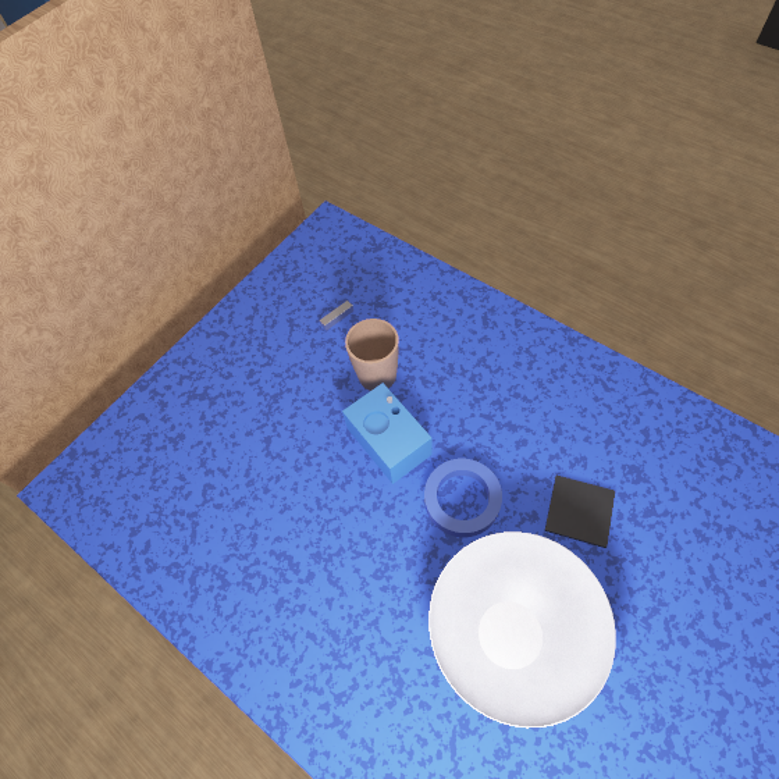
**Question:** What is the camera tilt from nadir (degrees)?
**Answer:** 29 degrees

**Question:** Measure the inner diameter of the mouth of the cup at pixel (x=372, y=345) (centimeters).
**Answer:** 7.3 cm

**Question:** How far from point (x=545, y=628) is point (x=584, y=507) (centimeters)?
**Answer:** 17.9 cm

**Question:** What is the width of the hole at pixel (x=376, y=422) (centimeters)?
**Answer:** 3.9 cm

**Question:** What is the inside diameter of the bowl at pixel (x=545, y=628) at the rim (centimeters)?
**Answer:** 21.1 cm

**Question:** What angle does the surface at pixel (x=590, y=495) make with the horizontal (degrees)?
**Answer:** 0 degrees

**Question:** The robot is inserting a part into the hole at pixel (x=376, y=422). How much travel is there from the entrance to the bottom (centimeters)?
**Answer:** 0.8 cm

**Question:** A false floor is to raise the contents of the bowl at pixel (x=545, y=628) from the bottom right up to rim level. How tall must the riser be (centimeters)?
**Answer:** 10.9 cm

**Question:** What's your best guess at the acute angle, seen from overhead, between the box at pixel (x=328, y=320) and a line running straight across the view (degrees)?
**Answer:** 40 degrees

